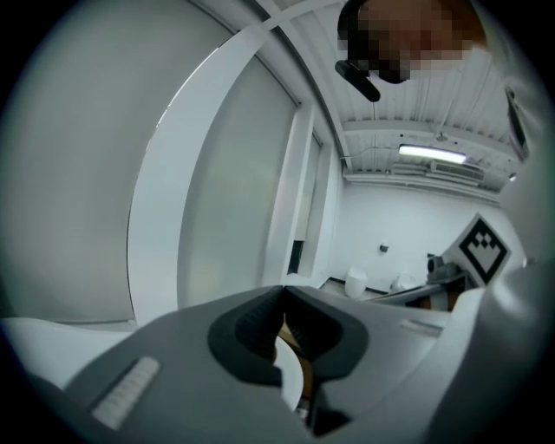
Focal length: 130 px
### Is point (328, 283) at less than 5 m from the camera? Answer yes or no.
Yes

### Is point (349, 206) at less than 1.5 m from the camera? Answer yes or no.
No

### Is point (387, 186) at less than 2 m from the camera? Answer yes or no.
No

